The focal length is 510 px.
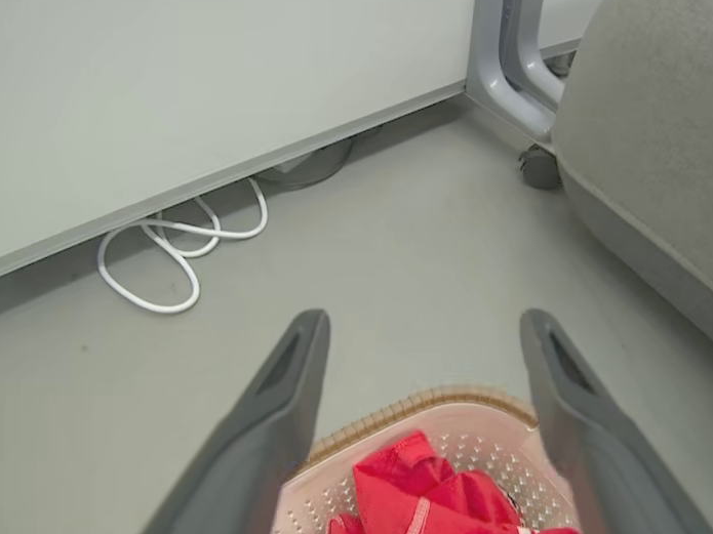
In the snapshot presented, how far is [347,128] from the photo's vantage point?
639 millimetres

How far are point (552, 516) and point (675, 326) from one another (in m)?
0.309

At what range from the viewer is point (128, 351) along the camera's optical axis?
0.539 meters

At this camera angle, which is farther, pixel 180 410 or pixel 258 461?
pixel 180 410

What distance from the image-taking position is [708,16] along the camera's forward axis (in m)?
0.325

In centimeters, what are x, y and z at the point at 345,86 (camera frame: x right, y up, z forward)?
(-1.1, 20.7, 59.7)

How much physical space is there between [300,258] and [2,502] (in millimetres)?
347

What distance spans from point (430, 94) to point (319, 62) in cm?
17.6

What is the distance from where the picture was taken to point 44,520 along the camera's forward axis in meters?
0.438

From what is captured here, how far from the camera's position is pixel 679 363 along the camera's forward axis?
18.61 inches

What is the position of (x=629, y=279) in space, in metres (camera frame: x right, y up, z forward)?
(0.318, -0.014, 0.548)

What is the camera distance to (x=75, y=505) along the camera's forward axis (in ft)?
1.453

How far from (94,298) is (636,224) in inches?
22.22

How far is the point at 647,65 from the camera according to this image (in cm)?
37.4

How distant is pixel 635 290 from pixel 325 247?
0.366 m

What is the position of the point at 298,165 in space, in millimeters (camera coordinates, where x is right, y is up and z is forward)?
(-74, 132, 684)

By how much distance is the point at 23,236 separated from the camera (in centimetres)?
52.1

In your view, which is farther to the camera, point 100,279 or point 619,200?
point 100,279

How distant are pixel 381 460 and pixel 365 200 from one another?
15.91 inches

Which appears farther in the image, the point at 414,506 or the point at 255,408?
the point at 414,506

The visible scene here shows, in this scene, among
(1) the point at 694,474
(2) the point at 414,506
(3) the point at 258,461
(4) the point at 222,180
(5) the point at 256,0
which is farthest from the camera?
(4) the point at 222,180

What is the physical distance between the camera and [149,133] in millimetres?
521

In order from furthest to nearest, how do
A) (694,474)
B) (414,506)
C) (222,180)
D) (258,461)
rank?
(222,180) > (694,474) > (414,506) > (258,461)
